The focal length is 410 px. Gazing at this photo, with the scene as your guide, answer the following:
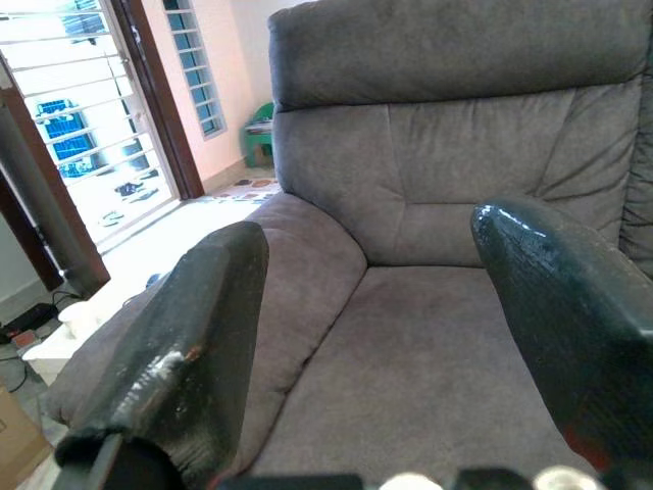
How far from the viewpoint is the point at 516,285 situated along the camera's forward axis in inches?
3.20

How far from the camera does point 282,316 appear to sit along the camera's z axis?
617mm

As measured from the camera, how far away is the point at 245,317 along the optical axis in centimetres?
7.7

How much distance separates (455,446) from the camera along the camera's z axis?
17.97 inches

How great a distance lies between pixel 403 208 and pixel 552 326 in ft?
2.41

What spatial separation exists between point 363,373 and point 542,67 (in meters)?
0.56

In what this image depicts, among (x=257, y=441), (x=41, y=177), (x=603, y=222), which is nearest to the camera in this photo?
(x=257, y=441)

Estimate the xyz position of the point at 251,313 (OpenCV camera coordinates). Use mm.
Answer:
(-14, 15, 82)

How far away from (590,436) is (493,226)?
42 mm

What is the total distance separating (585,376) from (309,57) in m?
0.84

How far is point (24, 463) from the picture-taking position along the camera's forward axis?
3.401ft

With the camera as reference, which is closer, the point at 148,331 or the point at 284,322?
the point at 148,331

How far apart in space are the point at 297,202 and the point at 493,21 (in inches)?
18.93

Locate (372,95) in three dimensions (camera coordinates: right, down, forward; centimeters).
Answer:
(9.4, -27.3, 79.1)

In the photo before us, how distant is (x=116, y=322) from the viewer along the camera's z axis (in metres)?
0.57

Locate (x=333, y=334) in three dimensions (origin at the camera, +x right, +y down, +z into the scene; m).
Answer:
(0.015, 0.155, 0.662)

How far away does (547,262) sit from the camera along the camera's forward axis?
0.07 metres

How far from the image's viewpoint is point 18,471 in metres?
1.02

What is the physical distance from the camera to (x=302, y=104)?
2.857 ft

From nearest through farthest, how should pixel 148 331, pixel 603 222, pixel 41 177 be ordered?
pixel 148 331
pixel 603 222
pixel 41 177

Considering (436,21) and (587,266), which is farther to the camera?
(436,21)

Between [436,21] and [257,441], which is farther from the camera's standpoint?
[436,21]
